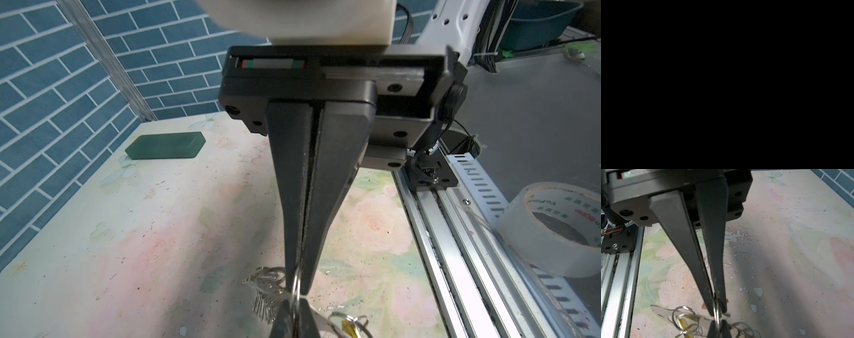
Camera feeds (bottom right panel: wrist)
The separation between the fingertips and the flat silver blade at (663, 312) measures 8 inches.
